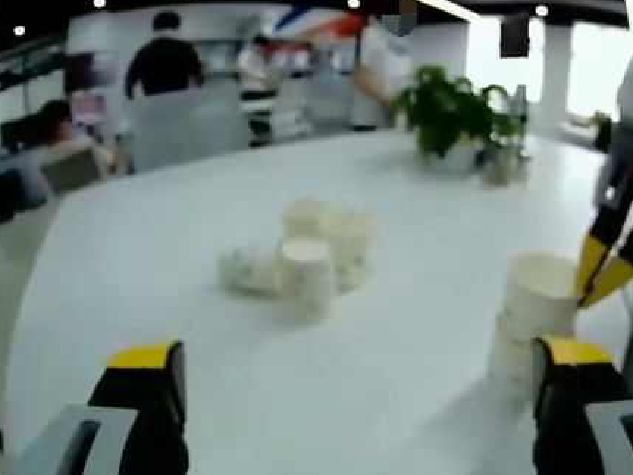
What gripper opening do I need for the white paper cup at <307, 271>? 6 cm
Please, the length of the white paper cup at <307, 271>? 9 cm
